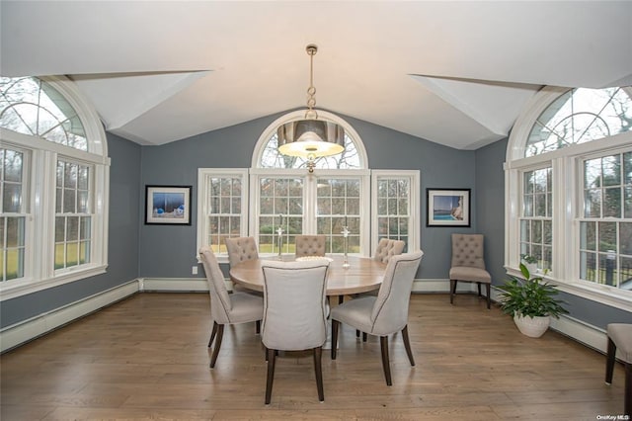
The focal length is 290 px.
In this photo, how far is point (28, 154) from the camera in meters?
2.94

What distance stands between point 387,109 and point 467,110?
1.04 meters

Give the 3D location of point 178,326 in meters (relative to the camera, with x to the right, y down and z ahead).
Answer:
(-1.57, 1.33, 3.30)

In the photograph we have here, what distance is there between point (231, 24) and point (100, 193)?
9.71 feet

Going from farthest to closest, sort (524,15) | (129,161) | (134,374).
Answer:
(129,161) > (134,374) > (524,15)

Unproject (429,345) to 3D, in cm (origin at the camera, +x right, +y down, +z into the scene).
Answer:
(112, 133, 286)

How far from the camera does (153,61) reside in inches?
105

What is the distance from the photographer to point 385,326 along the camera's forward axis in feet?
7.34

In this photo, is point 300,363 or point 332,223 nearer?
point 300,363

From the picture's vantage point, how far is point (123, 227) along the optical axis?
4.33 m

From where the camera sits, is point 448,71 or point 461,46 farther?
point 448,71

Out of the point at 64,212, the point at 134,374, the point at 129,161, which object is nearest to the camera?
the point at 134,374

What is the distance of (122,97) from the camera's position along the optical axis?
3.48 m

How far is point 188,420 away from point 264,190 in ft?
11.4

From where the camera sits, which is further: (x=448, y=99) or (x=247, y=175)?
(x=247, y=175)

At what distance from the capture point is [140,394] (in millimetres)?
2062

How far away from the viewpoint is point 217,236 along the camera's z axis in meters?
4.81

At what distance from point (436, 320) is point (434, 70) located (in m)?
2.84

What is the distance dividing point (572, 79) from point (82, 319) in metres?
5.59

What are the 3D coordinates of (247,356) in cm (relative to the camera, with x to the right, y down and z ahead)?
(-62, 132, 262)

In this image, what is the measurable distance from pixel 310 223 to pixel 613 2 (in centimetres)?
389

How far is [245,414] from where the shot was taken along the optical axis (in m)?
1.88

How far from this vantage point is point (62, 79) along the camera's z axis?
3.19 meters
